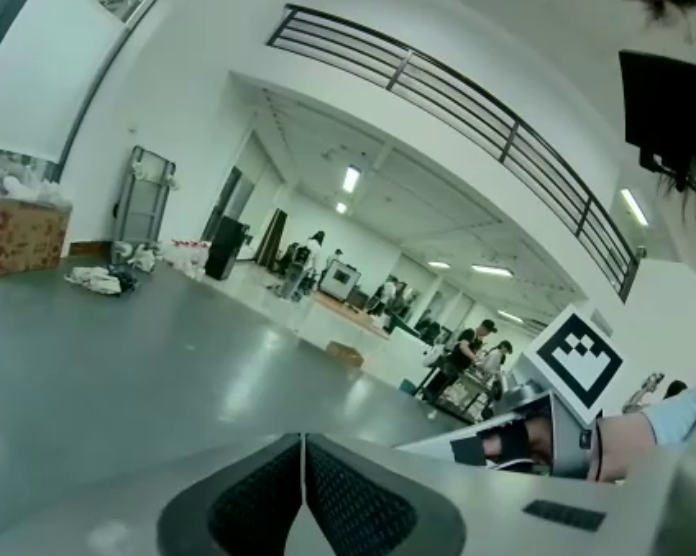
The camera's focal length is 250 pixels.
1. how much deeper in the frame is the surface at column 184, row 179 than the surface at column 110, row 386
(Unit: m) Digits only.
1.76
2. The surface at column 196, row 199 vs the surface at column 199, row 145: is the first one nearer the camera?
Nope
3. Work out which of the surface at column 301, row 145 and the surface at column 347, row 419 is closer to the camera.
surface at column 347, row 419
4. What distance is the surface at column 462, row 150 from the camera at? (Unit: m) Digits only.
2.45
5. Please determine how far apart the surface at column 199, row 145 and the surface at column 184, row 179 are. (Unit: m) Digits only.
0.44
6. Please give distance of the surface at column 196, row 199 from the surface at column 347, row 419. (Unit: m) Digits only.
3.16
